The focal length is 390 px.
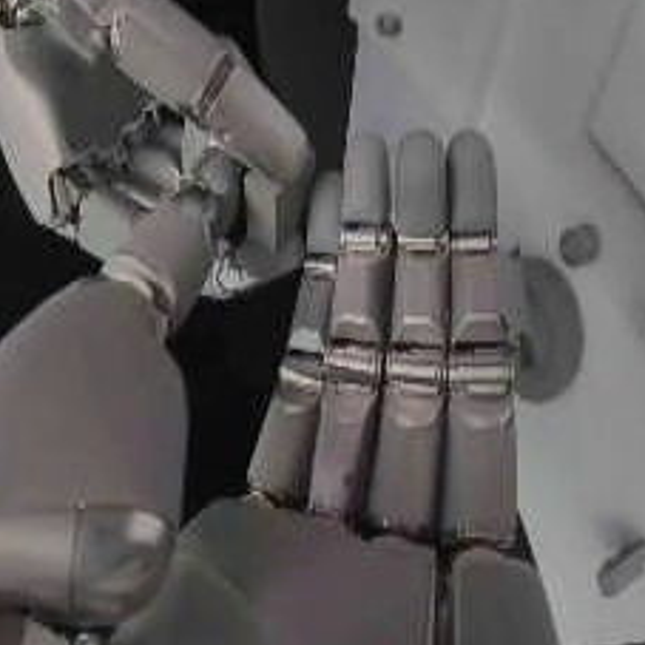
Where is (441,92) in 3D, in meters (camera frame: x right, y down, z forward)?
(0.073, -0.103, 0.206)

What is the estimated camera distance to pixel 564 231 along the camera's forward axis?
0.14m

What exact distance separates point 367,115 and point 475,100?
0.14 m

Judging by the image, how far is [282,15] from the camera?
46.9 centimetres

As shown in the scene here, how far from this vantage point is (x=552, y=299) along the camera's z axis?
0.17 m

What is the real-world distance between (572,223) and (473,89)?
0.245 feet

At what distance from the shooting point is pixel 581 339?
15.8 cm

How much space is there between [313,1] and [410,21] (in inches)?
8.31

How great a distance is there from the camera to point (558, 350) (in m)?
0.17

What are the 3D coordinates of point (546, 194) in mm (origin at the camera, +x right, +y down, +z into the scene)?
(104, -43, 161)

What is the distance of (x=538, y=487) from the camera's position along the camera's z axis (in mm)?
202

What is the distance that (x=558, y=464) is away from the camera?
0.18 metres

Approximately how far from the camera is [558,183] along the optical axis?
0.15 meters

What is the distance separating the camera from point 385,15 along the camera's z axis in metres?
0.21

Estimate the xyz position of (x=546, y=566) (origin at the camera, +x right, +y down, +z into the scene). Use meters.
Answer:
(0.136, 0.114, 0.197)
